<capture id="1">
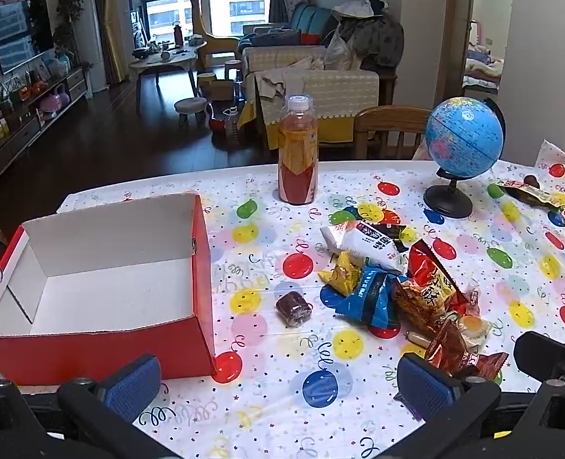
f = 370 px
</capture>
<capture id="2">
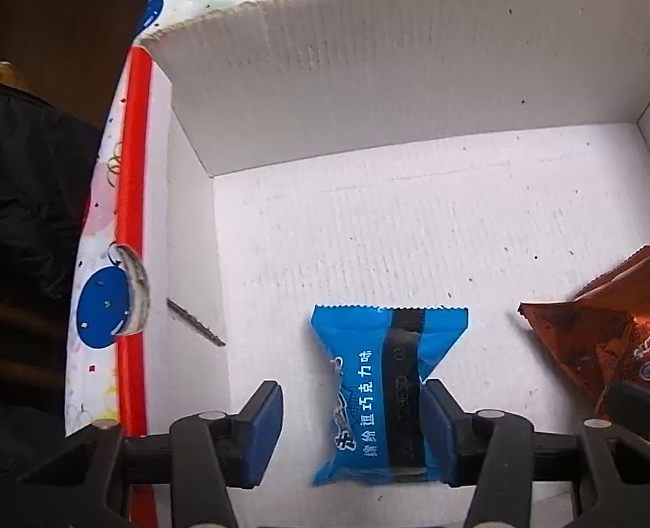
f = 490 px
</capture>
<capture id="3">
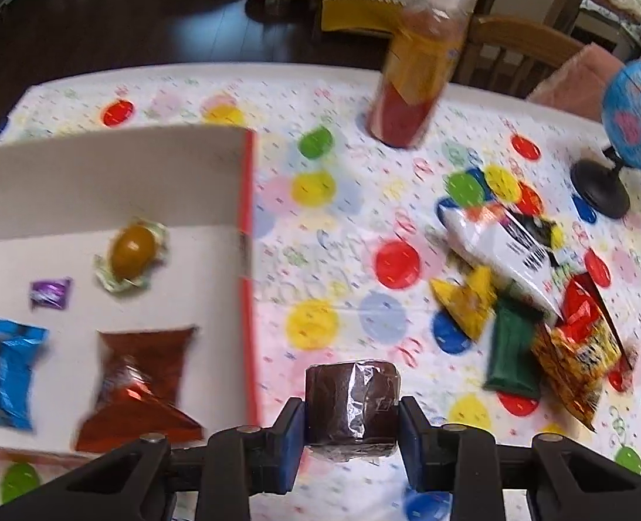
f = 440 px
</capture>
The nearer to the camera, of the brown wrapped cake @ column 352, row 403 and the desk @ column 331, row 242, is the brown wrapped cake.
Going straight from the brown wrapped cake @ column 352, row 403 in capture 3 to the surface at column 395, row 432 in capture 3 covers 1.8 cm.
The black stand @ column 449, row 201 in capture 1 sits 64.0 cm from the camera.
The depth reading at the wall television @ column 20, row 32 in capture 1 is 267.5 cm.
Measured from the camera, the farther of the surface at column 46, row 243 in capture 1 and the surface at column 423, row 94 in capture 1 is the surface at column 423, row 94 in capture 1.
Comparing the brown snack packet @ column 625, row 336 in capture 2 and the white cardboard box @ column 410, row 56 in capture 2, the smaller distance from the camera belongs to the brown snack packet.
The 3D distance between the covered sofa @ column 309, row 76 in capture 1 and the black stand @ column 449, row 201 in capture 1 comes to 156.4 cm.
